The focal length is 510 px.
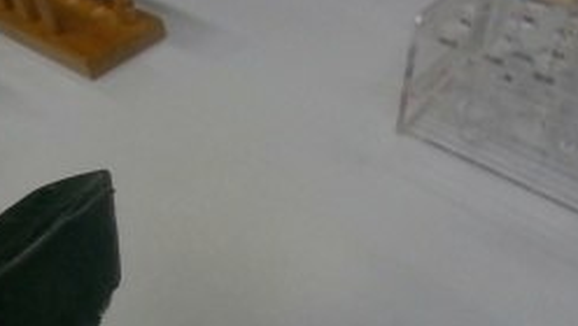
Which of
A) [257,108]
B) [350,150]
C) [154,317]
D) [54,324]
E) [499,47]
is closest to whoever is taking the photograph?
[54,324]

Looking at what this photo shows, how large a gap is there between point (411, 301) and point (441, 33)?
0.127m

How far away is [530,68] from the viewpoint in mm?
222

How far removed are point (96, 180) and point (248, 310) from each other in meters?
0.147

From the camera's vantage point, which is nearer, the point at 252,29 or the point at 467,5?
the point at 467,5

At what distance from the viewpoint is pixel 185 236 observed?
24.4 centimetres

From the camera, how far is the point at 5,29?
36.8 cm

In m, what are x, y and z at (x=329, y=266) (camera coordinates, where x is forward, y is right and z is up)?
(0.229, 0.019, -0.047)

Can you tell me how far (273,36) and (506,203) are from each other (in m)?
0.205

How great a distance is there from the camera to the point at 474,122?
271 millimetres

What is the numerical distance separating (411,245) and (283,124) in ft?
0.354

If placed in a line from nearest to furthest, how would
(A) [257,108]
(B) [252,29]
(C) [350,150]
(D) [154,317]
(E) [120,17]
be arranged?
1. (D) [154,317]
2. (C) [350,150]
3. (A) [257,108]
4. (E) [120,17]
5. (B) [252,29]

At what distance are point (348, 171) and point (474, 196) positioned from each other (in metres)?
0.067

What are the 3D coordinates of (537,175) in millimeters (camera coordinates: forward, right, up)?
(262, 132, -7)

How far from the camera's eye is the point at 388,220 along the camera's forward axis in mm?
248

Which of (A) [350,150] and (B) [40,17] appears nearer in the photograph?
(A) [350,150]

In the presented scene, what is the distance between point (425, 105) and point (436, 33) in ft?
0.190

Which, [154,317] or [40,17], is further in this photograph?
[40,17]

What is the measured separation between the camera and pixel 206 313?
0.705ft

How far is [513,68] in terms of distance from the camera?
0.742ft

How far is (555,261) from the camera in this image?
0.228 meters

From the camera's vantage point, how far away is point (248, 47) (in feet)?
1.190

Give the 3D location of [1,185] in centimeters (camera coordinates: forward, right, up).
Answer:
(27.0, -15.0, -1.2)
